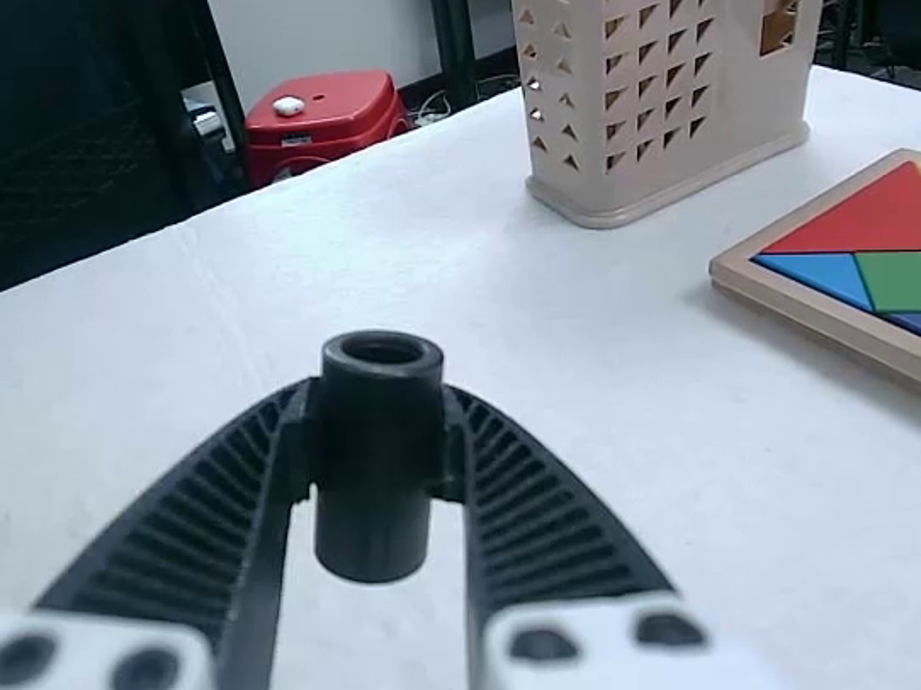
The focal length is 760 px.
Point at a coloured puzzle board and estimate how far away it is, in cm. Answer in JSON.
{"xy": [870, 240], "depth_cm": 27.1}
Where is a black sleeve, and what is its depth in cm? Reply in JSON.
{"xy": [379, 388], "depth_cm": 12.1}
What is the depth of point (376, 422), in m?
0.122
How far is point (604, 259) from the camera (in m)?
0.320
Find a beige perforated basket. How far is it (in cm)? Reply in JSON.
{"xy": [666, 29], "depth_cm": 29.3}
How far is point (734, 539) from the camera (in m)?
0.210
